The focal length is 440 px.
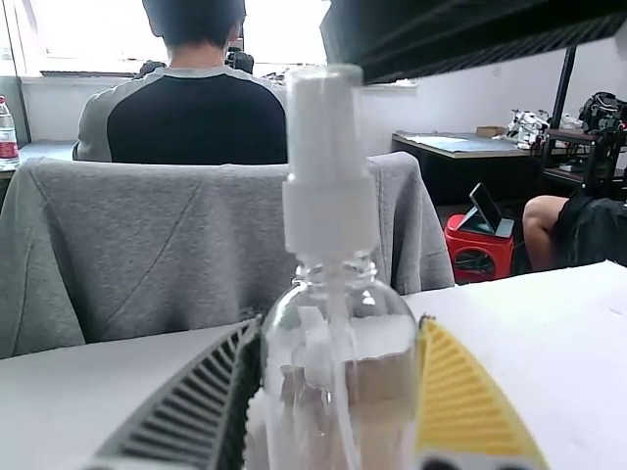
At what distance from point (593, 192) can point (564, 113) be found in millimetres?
683

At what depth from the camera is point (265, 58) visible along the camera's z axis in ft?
7.99

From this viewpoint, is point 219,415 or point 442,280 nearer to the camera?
point 219,415

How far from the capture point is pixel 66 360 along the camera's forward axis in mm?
465

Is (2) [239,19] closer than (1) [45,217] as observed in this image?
No

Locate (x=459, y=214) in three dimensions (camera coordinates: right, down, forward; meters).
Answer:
(0.589, -0.085, 1.797)

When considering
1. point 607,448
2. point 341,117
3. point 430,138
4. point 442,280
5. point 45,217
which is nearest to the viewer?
point 341,117

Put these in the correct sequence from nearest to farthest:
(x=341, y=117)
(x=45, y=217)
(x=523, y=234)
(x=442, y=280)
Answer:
(x=341, y=117) → (x=45, y=217) → (x=442, y=280) → (x=523, y=234)

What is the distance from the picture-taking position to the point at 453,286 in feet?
2.11

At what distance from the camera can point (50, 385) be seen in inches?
16.89

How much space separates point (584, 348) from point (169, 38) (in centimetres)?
81.3

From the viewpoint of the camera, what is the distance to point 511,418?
10.0 centimetres

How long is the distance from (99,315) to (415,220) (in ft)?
1.30

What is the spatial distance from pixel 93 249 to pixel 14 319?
0.11m

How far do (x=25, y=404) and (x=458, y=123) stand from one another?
2335mm

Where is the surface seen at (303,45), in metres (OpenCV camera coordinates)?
(-0.066, -1.056, 2.456)

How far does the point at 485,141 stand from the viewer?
6.735 ft

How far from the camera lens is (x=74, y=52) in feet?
6.79

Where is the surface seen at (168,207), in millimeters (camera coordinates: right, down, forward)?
(-152, -30, 461)

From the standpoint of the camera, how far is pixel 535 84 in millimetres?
2366

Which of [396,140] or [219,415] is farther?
[396,140]

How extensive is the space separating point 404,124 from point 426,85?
224 mm

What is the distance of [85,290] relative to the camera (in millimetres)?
477
